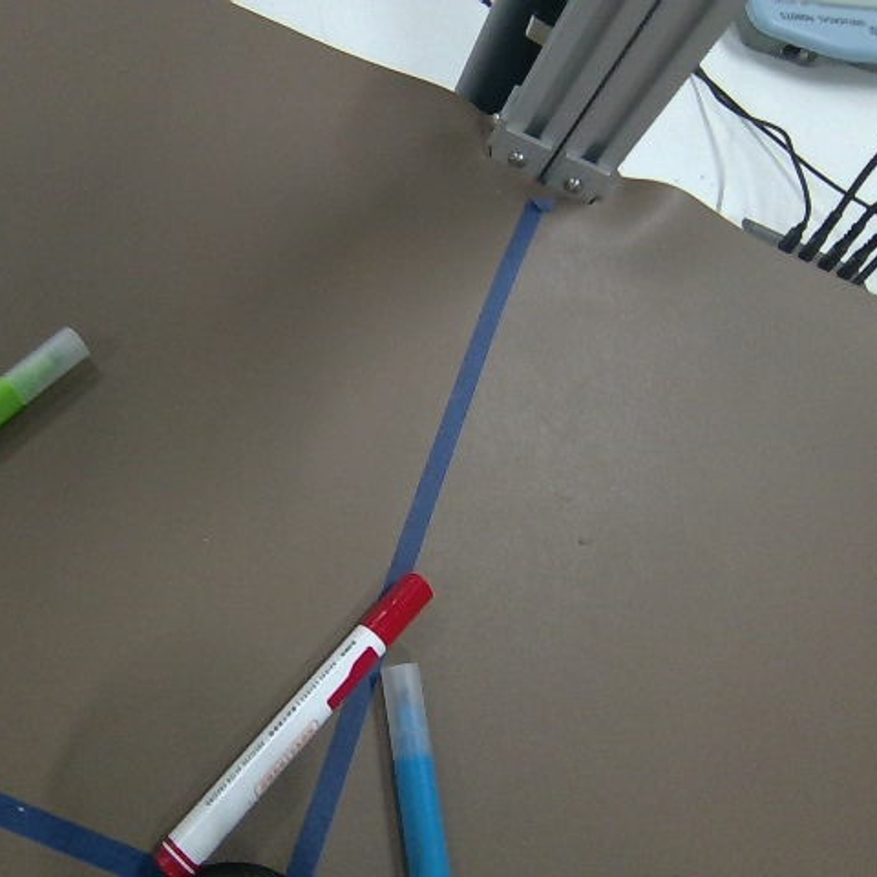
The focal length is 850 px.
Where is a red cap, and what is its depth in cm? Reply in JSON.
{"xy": [402, 602], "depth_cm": 34.5}
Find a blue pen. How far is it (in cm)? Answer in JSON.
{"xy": [424, 835], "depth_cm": 31.4}
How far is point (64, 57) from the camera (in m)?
0.42
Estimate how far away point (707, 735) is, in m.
0.36
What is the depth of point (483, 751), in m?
0.34
